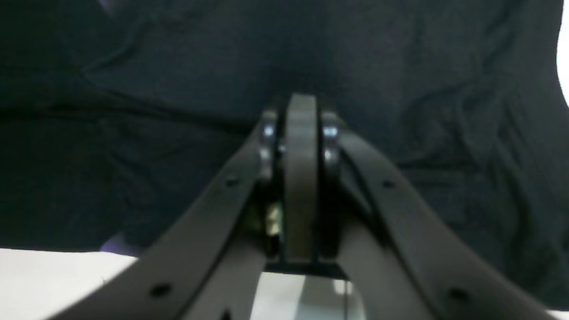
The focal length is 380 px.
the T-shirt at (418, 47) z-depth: 18 centimeters.
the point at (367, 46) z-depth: 18 centimeters.
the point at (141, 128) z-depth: 20 centimeters.
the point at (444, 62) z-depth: 17 centimeters.
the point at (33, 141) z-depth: 22 centimeters.
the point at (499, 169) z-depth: 17 centimeters.
